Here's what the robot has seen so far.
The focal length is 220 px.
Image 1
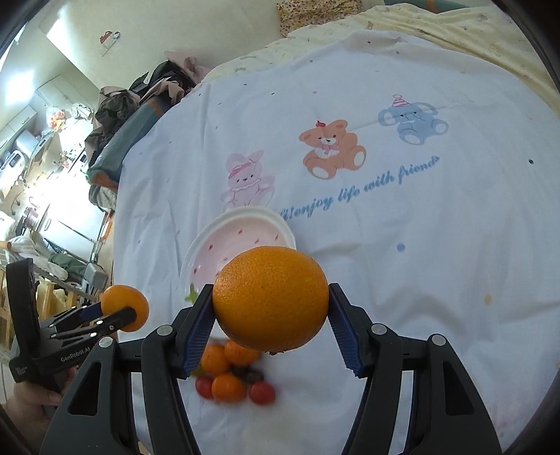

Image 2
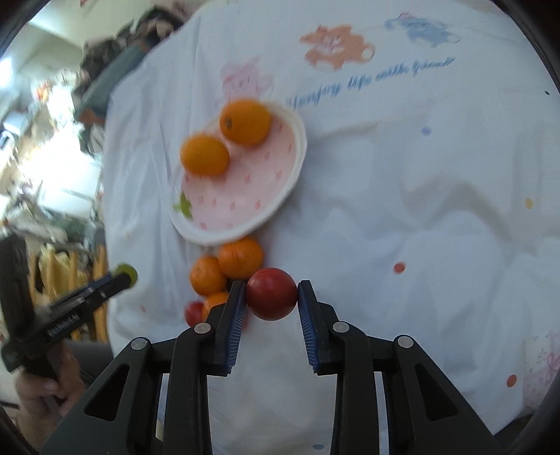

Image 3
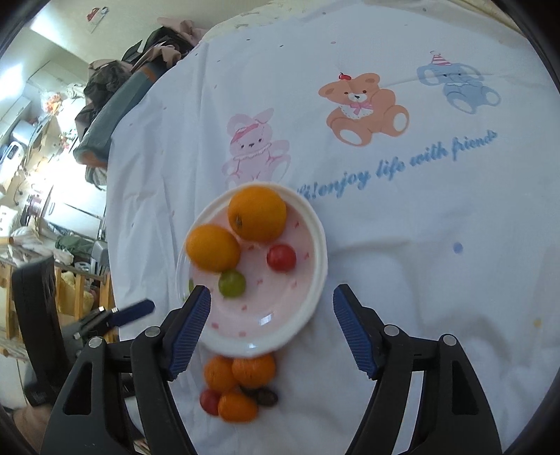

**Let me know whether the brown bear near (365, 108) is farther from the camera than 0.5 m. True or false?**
false

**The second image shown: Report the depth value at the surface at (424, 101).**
0.164 m

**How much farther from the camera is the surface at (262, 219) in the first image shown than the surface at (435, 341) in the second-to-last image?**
0.207 m

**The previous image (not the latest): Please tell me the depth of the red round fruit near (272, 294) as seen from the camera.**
0.115 m

